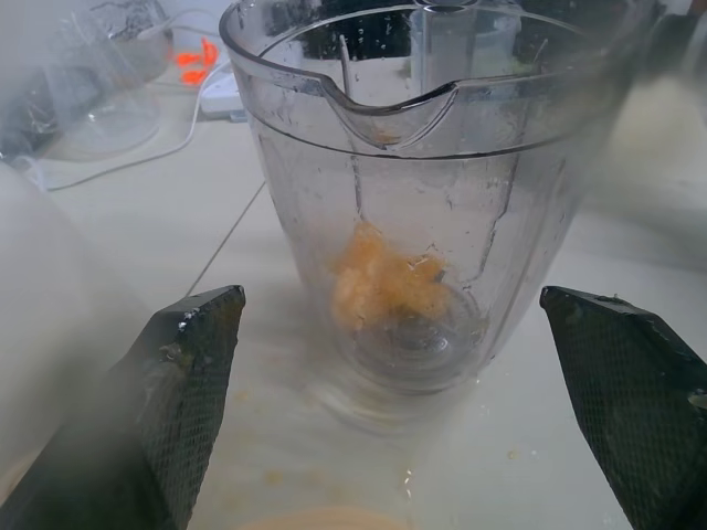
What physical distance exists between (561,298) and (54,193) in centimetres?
44.4

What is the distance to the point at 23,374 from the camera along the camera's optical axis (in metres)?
0.134

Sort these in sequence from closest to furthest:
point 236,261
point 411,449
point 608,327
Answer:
point 608,327, point 411,449, point 236,261

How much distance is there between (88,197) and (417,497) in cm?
36.8

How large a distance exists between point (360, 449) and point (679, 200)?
11.99 inches

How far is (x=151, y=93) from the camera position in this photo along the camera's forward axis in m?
0.526

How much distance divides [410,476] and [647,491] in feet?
0.477

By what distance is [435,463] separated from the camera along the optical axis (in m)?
0.198

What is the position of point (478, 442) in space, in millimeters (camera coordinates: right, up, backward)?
(60, -82, -204)

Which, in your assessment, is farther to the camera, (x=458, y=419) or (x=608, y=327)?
(x=458, y=419)

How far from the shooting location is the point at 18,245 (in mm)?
131

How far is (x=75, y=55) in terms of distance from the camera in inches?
16.63

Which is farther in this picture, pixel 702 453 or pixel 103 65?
pixel 103 65

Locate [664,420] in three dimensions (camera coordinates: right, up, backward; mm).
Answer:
(45, -22, -62)

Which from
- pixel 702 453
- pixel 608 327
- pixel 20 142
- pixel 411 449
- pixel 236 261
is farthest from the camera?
pixel 20 142

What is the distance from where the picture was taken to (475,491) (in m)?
0.188

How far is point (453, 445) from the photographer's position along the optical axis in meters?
0.204

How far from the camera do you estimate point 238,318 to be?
0.326ft

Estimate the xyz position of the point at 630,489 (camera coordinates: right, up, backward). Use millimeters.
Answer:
(44, -35, -68)

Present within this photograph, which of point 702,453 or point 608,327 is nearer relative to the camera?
point 702,453

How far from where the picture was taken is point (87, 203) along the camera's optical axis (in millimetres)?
380

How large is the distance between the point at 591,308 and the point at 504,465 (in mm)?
141

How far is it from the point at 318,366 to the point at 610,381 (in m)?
0.183
